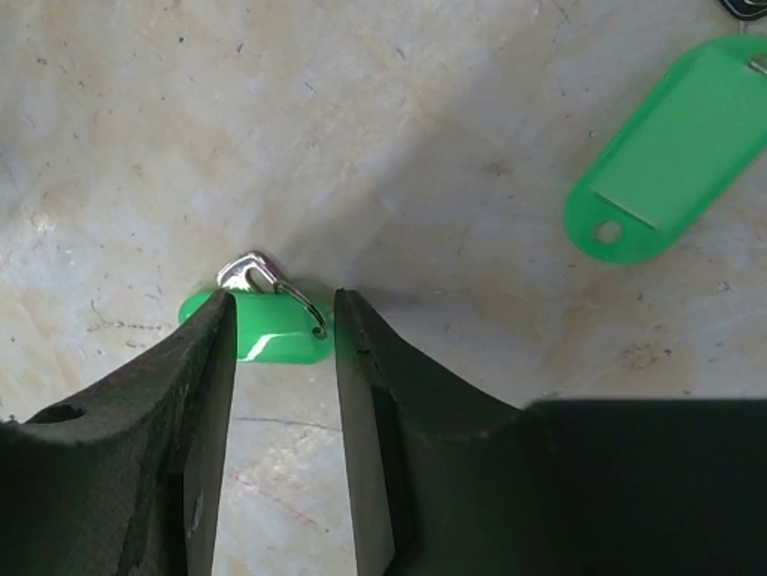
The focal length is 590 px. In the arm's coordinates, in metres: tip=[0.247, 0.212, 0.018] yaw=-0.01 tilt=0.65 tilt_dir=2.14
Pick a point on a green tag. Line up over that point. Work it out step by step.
Green tag: pixel (709, 120)
Where the gripper would land: (300, 289)
Offset right in the image ~ 0.081 m
Offset up in the image ~ 0.052 m
Image right, in the arm's axes = (cos(yaw), sin(yaw)) = (cos(-0.01), sin(-0.01)) = (1.000, -0.010)
Image up, in the arm's axes = (-sin(yaw), cos(yaw)) = (0.010, 1.000)
Move = offset right * image right + offset up * image up = 0.081 * (1.000, -0.010) + 0.052 * (0.010, 1.000) = (0.082, 0.051) m
Target = tip + move = (0.247, 0.212) + (0.082, 0.051) = (0.329, 0.263) m
Length of the move = sqrt(0.082**2 + 0.051**2) = 0.097 m
Lined up to begin with (within 0.02 m)? 0.097 >= 0.02, so no
